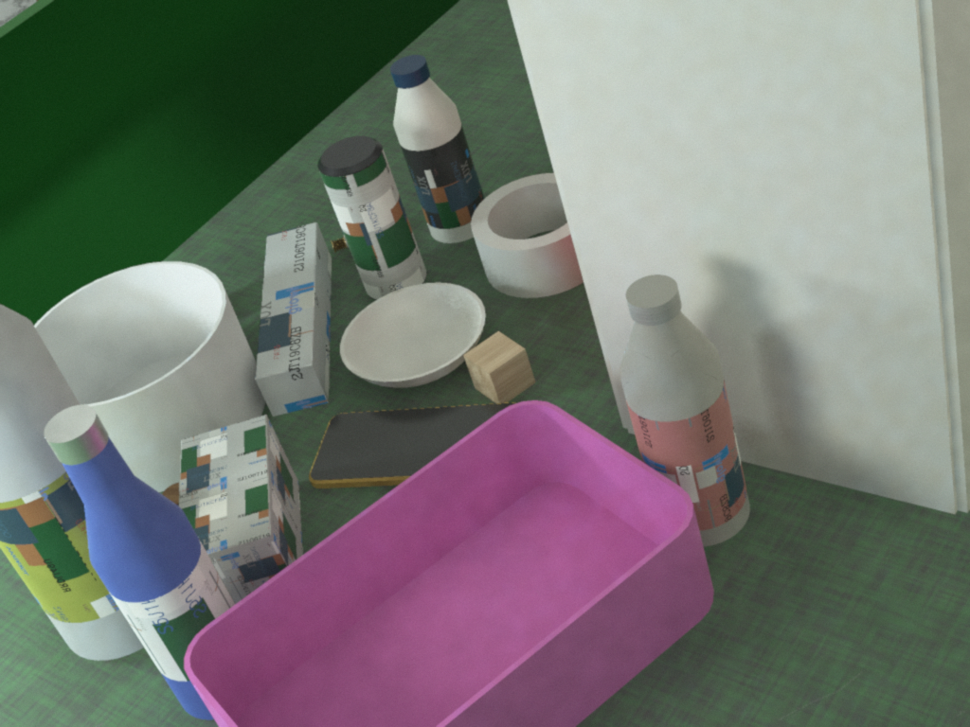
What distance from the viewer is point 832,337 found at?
84.9cm

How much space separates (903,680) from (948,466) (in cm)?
13.4

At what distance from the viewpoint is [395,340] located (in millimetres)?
1162

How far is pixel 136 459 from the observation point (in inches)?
42.46

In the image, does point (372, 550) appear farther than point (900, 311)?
Yes

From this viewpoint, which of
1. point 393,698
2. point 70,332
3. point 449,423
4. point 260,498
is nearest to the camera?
point 393,698

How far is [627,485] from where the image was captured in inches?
36.01

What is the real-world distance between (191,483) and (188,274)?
0.231m

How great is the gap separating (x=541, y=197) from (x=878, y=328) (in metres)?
0.439

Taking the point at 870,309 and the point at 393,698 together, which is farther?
the point at 393,698

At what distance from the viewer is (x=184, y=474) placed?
1.000 meters

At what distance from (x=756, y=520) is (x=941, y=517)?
0.368 ft

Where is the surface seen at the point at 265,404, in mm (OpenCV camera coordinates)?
(-172, 32, 1150)

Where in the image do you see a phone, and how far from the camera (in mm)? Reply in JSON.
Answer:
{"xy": [391, 443], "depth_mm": 1063}

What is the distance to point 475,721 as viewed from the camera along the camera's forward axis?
0.788 meters

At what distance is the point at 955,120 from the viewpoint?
733 mm

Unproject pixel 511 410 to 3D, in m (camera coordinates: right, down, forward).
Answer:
(0.018, 0.031, 0.953)

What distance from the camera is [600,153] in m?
0.853
